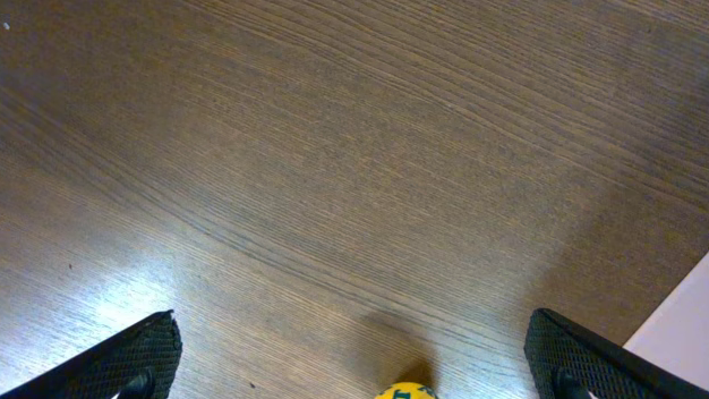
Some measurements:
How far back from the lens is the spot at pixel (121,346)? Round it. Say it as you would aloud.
seven centimetres
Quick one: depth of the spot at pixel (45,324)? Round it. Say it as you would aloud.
thirty-four centimetres
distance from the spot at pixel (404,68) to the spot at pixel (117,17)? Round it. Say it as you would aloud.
twenty-three centimetres
